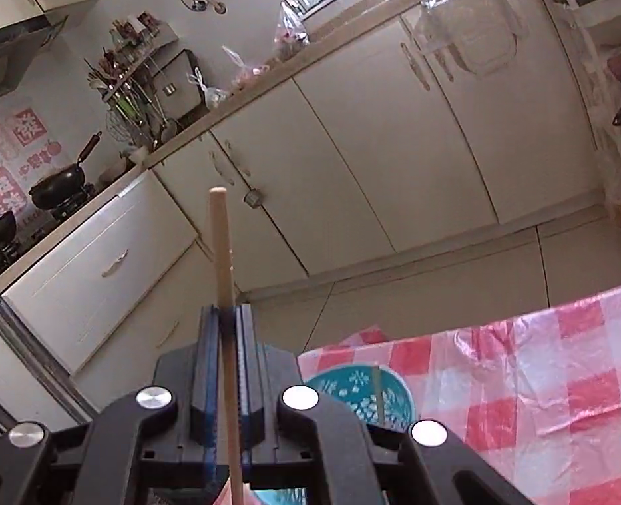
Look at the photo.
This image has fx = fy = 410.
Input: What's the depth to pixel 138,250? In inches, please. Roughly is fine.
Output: I'd estimate 53 in.
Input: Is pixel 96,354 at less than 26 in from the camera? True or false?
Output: False
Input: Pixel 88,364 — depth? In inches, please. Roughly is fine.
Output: That's 44 in.
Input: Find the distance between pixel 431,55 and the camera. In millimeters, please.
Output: Looks like 929 mm.
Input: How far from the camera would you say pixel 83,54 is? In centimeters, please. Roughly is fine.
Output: 175 cm or so.
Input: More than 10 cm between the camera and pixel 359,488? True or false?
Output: False
